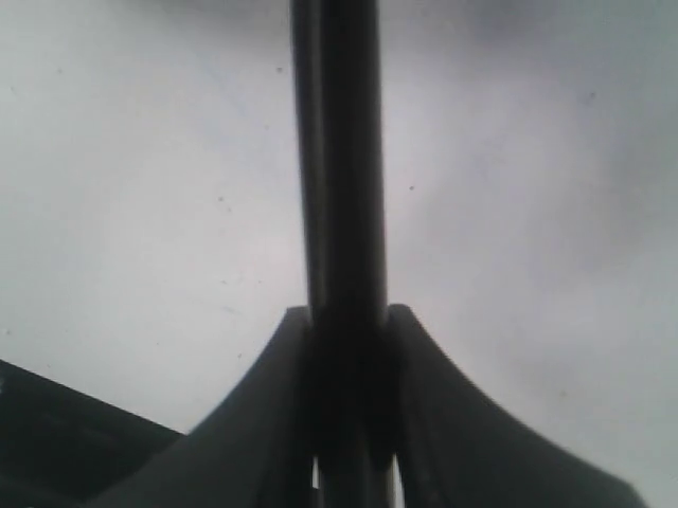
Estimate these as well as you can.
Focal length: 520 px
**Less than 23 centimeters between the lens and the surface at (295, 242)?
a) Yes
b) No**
a

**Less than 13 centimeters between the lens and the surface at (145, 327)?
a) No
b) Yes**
a

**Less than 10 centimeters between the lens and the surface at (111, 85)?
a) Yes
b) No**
b

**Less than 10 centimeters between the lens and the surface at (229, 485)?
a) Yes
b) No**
a

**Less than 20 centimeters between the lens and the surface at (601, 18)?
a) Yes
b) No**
a

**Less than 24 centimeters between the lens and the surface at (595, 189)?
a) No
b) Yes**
b

